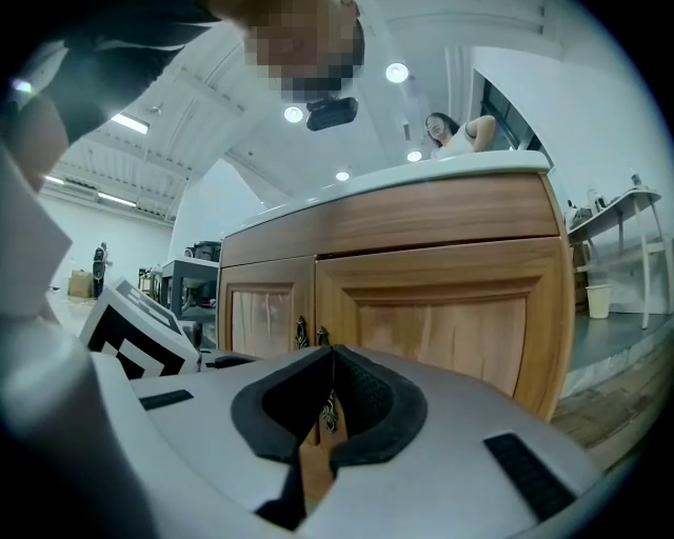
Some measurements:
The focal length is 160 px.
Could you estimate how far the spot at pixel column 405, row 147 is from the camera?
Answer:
15.5 feet
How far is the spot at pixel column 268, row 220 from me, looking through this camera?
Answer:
0.8 feet
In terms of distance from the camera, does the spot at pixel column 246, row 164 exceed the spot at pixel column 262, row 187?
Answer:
no
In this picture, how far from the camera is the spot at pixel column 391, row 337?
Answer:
0.5 feet
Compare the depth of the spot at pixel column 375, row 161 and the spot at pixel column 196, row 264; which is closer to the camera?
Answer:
the spot at pixel column 196, row 264
